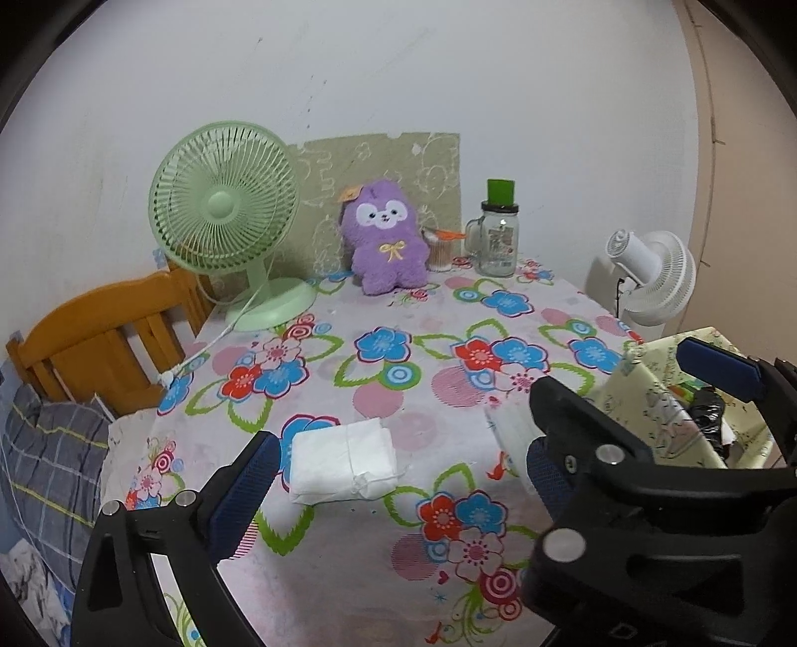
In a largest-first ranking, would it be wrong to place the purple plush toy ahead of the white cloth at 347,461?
no
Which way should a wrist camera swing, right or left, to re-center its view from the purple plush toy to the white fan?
right
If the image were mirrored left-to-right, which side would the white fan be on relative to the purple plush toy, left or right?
left
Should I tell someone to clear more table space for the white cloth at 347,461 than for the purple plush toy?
no
